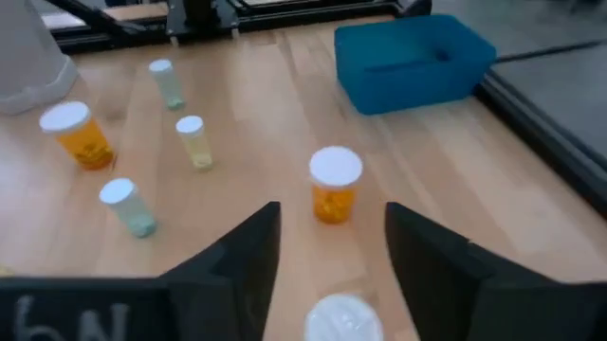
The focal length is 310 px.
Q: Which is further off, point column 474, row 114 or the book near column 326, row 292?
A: no book in view
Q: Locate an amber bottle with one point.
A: column 334, row 184
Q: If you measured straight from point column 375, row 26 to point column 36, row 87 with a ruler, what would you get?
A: ~485mm
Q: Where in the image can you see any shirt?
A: no shirt in view
